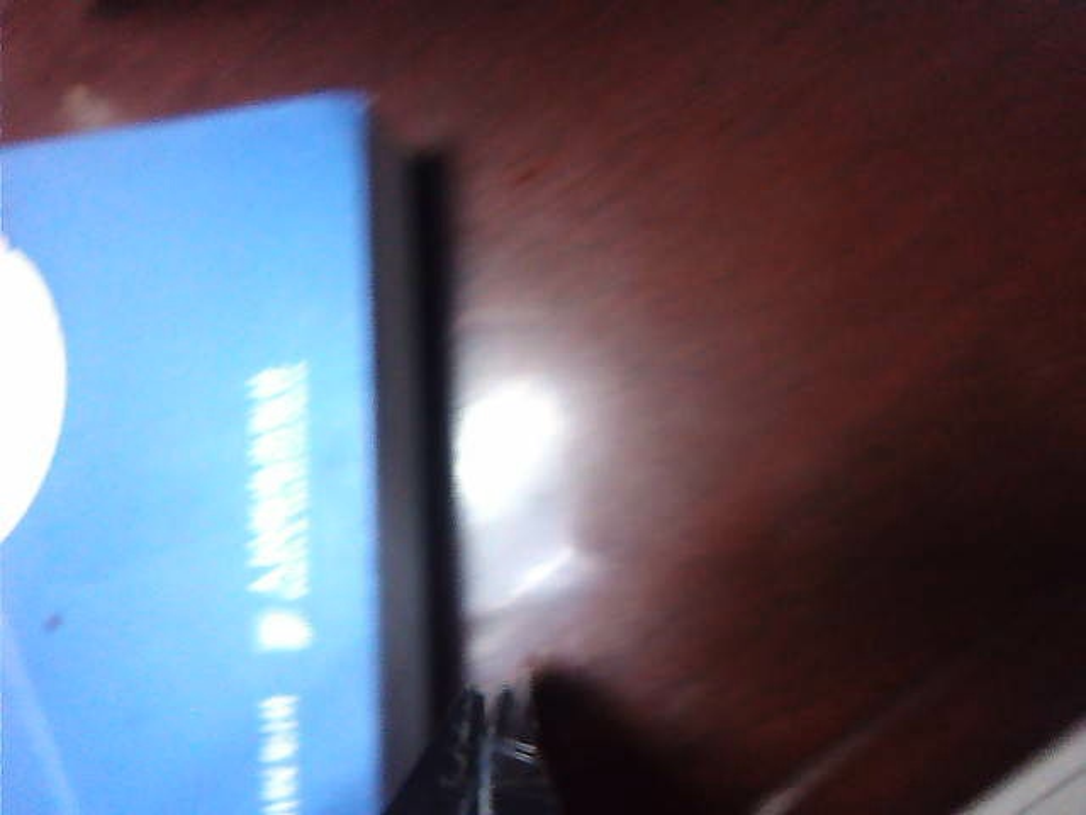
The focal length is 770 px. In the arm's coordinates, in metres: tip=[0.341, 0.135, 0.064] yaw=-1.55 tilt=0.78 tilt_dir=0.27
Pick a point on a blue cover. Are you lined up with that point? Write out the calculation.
Blue cover: at (190, 559)
Where the gripper would land, going straight down: (525, 682)
Error right in the picture ≈ -0.041 m
Error up in the picture ≈ 0.017 m
Picture right, in the arm's axes = (cos(yaw), sin(yaw)) = (cos(-1.55), sin(-1.55)) = (0.021, -1.000)
Picture up, in the arm's axes = (-sin(yaw), cos(yaw)) = (1.000, 0.021)
Move = error right · picture right + error up · picture up = -0.041 · (0.021, -1.000) + 0.017 · (1.000, 0.021) = (0.016, 0.041) m
New position = tip + move = (0.341, 0.135) + (0.016, 0.041) = (0.357, 0.176) m
Distance to move = √(0.016² + 0.041²) = 0.044 m
Lined up (within 0.02 m)? 0.044 ≥ 0.02, so no
